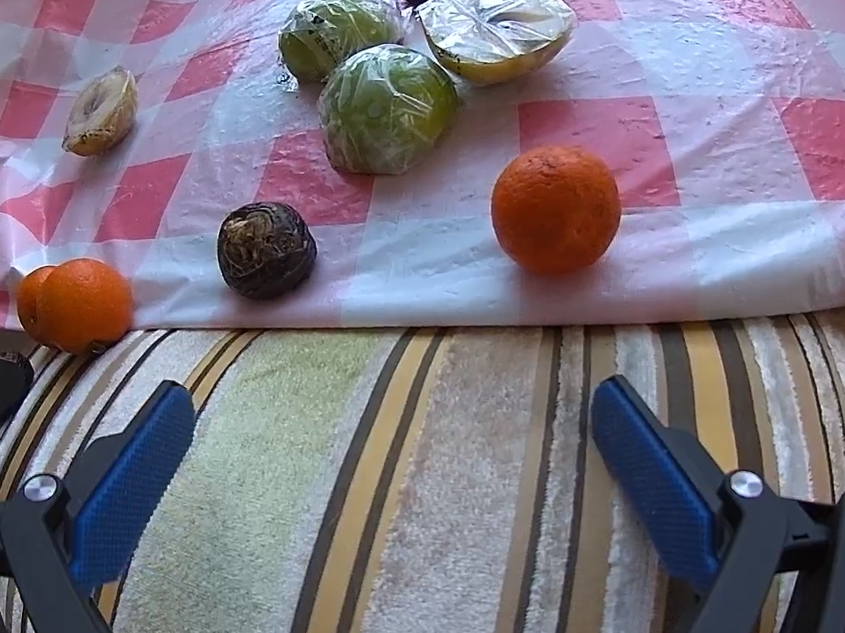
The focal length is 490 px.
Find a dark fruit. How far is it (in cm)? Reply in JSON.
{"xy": [267, 252], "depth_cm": 16.5}
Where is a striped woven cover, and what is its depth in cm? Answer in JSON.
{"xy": [394, 545], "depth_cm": 9.3}
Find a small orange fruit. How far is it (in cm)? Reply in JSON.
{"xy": [555, 198], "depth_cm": 12.3}
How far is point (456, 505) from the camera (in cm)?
9.8
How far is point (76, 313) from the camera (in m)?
0.169
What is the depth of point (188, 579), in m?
0.094
